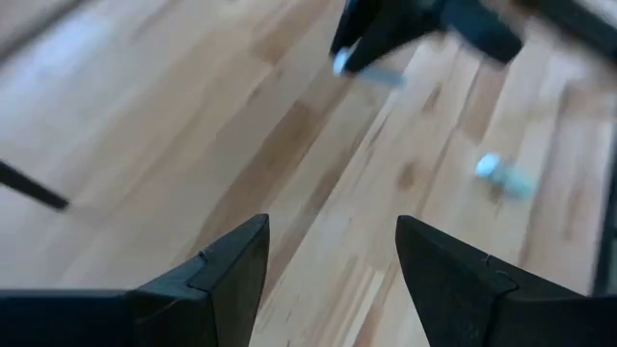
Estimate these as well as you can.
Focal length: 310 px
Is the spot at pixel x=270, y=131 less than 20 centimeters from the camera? no
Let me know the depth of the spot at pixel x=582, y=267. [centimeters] Maybe 36.5 centimeters.
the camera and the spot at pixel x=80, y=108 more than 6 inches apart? yes
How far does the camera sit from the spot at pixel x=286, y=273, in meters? Somewhere near 0.291 meters.
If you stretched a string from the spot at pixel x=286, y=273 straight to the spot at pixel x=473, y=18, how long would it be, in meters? Somewhere around 0.251 meters.
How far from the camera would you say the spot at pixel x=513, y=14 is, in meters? About 0.499 meters.
